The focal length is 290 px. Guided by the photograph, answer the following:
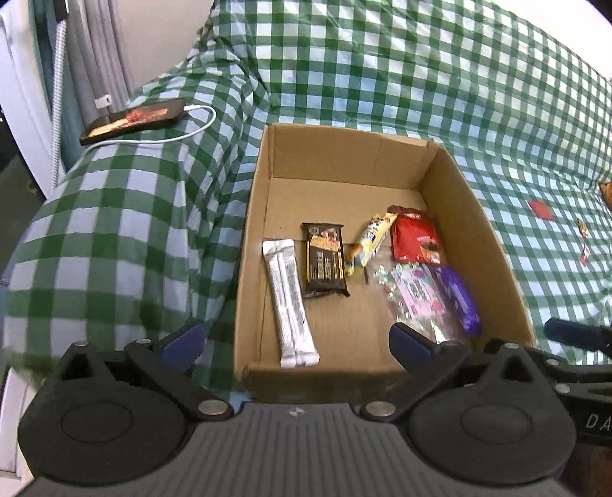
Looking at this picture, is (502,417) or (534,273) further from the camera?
(534,273)

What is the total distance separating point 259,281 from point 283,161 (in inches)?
8.30

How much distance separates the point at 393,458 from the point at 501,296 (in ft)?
0.99

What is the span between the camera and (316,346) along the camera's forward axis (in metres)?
0.30

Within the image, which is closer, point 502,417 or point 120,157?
point 502,417

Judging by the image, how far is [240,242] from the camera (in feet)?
1.33

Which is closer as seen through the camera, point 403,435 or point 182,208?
point 403,435

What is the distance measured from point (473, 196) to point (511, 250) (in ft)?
0.72

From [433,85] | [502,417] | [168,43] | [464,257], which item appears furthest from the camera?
[168,43]

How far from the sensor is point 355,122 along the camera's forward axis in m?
0.62

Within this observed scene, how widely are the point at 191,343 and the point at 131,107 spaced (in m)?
0.44

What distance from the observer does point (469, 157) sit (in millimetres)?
592

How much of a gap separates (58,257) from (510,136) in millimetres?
954

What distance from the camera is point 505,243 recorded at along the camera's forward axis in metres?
0.45

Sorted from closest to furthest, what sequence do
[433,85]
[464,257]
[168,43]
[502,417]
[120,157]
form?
[502,417] < [120,157] < [464,257] < [433,85] < [168,43]

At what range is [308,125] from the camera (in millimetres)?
388

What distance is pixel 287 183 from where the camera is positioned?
1.483ft

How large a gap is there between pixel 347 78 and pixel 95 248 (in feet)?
1.96

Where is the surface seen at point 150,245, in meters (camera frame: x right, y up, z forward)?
(-0.149, 0.010, 0.258)

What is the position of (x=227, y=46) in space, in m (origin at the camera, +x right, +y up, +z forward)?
(-0.156, 0.462, 0.491)

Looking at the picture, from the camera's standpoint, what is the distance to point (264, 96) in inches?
22.76

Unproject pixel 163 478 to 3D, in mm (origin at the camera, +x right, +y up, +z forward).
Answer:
(-24, -40, 35)

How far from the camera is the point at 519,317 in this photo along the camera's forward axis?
0.22 m
